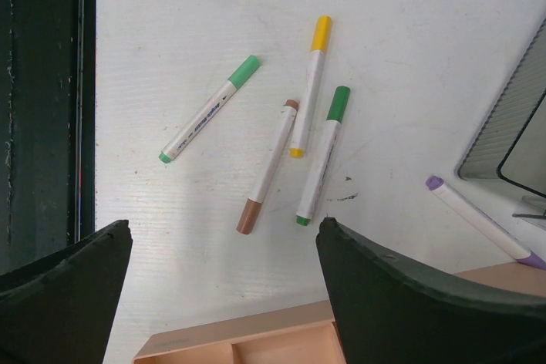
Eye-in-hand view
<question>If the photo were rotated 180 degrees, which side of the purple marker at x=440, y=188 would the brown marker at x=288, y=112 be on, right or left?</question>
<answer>Right.</answer>
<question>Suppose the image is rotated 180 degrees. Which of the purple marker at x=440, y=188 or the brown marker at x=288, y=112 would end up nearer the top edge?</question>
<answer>The purple marker.</answer>
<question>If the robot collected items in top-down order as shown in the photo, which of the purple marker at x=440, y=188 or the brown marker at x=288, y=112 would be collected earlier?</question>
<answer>The brown marker.</answer>
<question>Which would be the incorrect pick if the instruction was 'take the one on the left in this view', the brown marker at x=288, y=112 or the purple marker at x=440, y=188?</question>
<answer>The purple marker.</answer>
